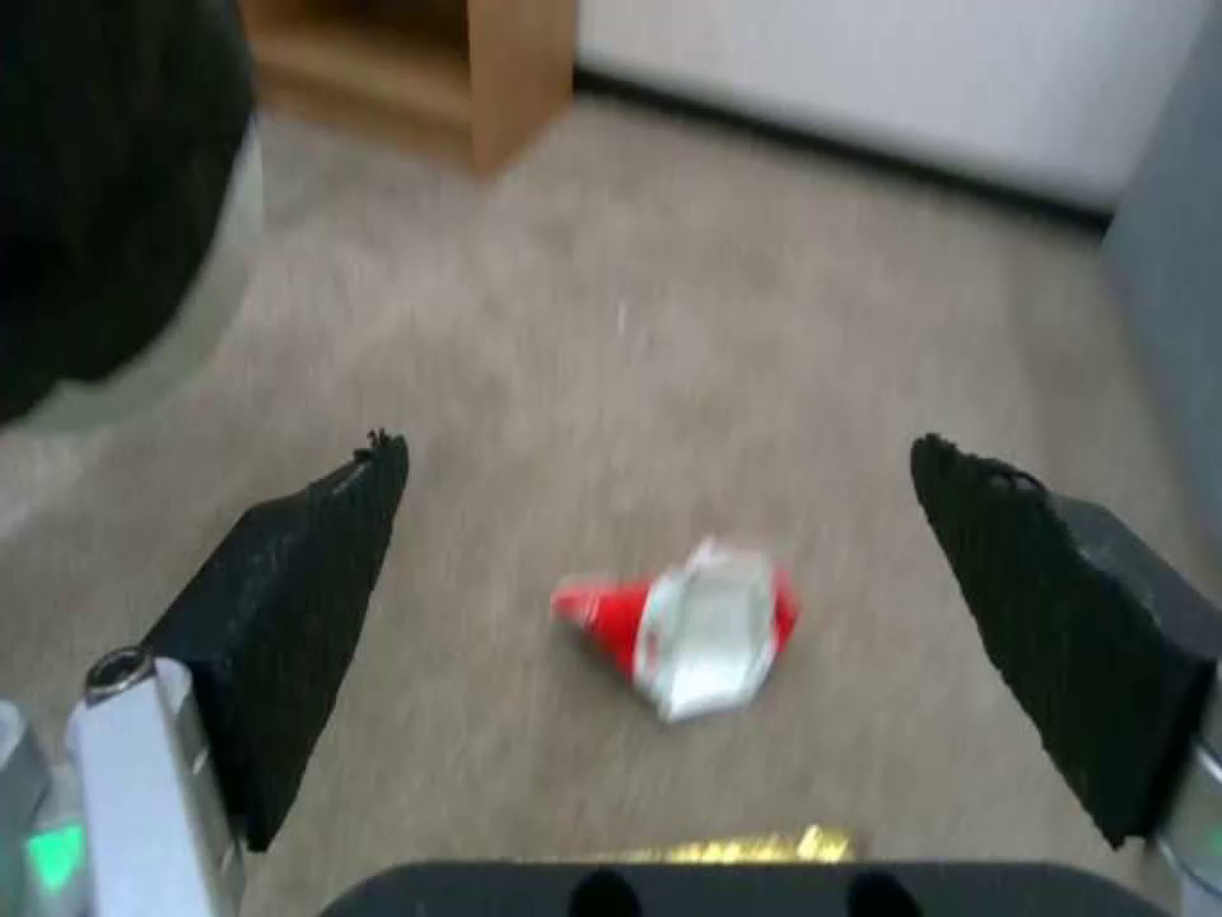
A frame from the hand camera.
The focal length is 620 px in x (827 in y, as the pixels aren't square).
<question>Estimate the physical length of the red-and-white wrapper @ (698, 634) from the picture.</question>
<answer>It's about 0.13 m long.</answer>
